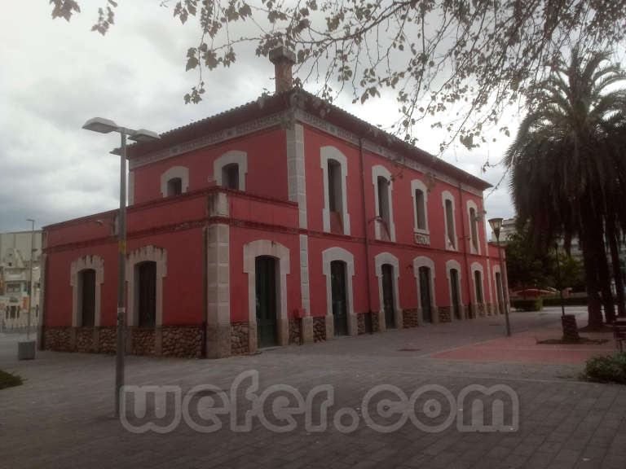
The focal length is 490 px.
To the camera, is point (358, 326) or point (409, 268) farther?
point (409, 268)

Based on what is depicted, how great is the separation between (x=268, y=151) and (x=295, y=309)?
17.4 ft

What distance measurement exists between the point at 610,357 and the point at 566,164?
29.2 feet

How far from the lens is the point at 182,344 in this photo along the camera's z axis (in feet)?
41.7

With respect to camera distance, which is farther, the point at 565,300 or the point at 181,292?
the point at 565,300

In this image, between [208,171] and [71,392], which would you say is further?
[208,171]

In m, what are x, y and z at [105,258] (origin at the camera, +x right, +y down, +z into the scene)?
(-6.68, 0.77, 15.70)

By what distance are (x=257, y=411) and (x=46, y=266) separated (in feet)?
48.5

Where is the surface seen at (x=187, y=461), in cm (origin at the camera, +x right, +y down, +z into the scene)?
(-113, 204, 438)

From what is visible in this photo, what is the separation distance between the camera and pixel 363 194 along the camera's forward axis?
18531 millimetres

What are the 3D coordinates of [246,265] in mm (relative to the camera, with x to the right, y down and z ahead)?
(-1787, 822, 13117)

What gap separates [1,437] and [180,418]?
192cm

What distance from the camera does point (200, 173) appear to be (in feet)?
58.2

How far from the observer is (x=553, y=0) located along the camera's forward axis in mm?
6691

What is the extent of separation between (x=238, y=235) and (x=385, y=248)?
8.11 m

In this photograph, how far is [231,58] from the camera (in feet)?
20.8

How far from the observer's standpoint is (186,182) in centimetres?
1812

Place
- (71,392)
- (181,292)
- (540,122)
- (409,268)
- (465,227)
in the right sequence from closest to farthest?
1. (71,392)
2. (181,292)
3. (540,122)
4. (409,268)
5. (465,227)

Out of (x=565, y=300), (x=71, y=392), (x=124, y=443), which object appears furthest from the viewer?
(x=565, y=300)

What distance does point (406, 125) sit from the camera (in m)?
7.09

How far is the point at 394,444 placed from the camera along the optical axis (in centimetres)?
465

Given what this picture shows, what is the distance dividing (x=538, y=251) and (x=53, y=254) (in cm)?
1749

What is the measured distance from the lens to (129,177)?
20469 millimetres
